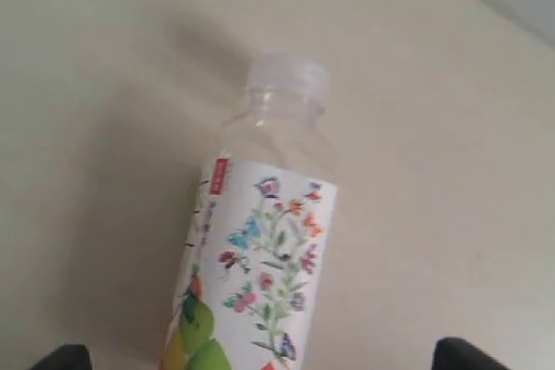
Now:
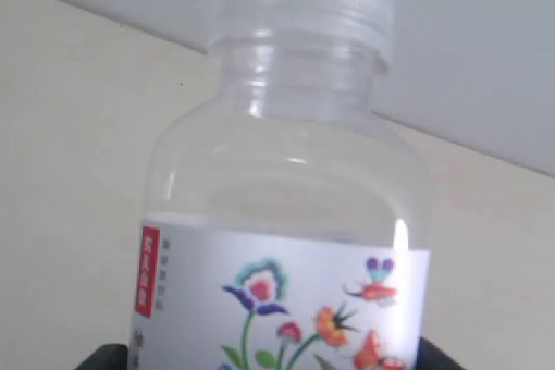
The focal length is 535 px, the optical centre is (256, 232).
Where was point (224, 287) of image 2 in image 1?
moved
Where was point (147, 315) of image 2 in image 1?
moved
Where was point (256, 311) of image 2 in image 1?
moved
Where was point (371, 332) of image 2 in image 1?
moved
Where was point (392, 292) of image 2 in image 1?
moved
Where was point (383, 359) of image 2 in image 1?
moved
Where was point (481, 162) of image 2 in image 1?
out of view
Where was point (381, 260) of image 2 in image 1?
moved
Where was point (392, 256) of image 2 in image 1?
moved
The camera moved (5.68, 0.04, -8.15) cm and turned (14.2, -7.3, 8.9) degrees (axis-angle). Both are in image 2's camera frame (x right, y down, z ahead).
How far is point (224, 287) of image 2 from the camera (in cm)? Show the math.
Same point in image 1: it moved, so can't triangulate
Depth ≈ 8.7 cm
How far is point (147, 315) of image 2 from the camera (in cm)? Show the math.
Same point in image 1: it moved, so can't triangulate
Depth ≈ 9.7 cm
